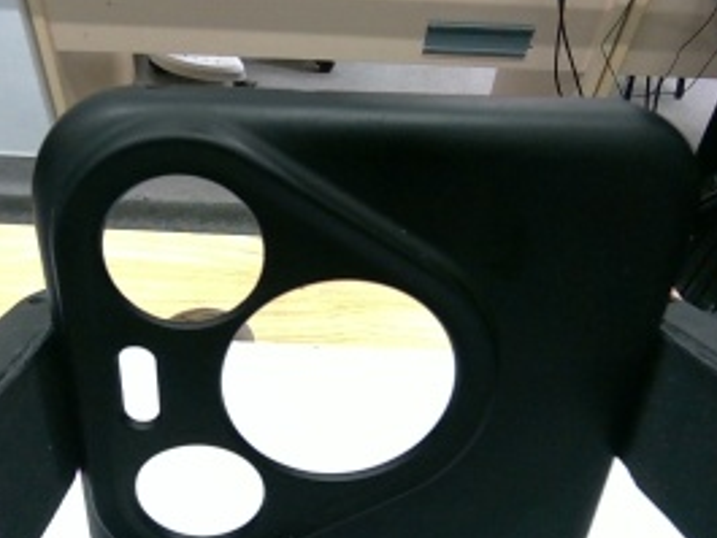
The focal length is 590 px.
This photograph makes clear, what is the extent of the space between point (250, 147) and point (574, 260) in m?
0.043

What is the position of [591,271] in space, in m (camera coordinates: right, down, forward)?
(0.029, 0.000, 0.079)

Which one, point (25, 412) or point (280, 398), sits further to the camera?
point (280, 398)

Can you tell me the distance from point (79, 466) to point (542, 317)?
70 millimetres

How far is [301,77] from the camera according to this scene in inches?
73.43

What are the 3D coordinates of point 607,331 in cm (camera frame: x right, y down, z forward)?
(3.3, 0.8, 8.3)

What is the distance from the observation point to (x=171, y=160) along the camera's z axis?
6.8 centimetres

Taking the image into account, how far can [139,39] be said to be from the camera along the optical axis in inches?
46.90

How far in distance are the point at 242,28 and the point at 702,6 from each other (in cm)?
88.9

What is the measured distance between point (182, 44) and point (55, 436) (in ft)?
4.198

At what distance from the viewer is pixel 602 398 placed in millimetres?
86

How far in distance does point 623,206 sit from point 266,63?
6.516 feet

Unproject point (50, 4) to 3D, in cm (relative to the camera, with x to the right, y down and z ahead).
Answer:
(-62.7, -54.2, 112.6)

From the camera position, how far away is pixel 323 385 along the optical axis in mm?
239

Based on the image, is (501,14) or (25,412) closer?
(25,412)

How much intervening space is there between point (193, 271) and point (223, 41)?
103.9 cm

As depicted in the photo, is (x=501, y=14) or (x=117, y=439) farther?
(x=501, y=14)

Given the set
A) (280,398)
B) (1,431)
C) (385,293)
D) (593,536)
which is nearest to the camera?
(1,431)

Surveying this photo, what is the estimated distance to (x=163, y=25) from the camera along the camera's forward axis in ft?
3.856

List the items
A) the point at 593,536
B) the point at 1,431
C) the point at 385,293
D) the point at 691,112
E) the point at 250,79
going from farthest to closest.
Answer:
the point at 250,79, the point at 691,112, the point at 385,293, the point at 593,536, the point at 1,431

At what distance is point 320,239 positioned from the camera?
7.2 centimetres

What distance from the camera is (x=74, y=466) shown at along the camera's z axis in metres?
0.082

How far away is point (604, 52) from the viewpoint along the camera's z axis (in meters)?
1.254
